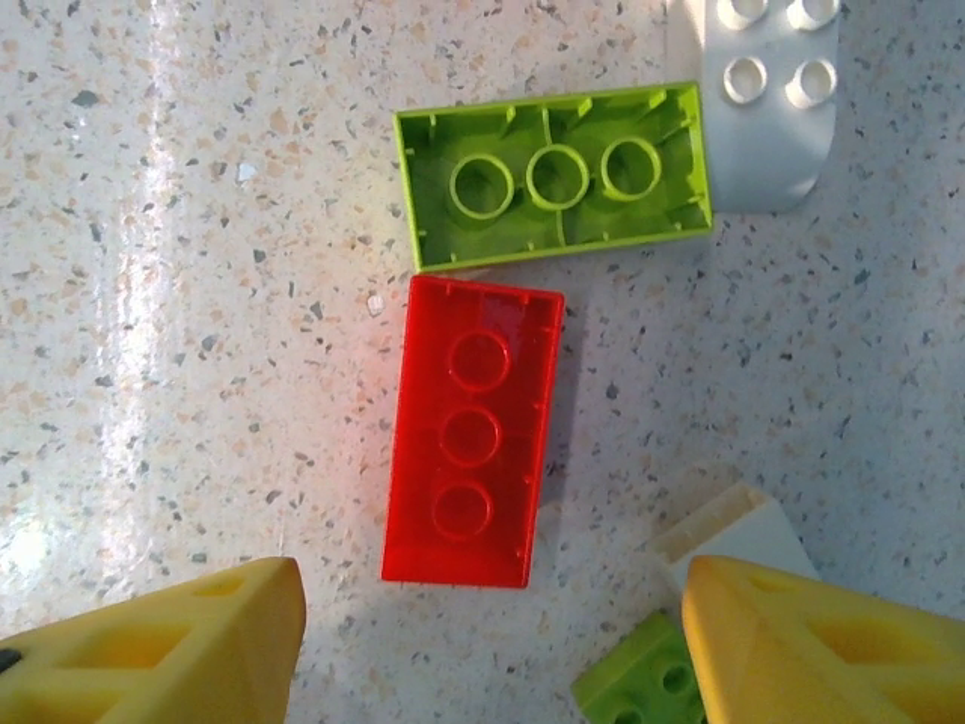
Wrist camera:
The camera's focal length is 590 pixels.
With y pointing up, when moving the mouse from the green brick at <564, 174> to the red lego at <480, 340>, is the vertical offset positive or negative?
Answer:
negative
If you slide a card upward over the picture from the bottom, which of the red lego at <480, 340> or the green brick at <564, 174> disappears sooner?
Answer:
the red lego
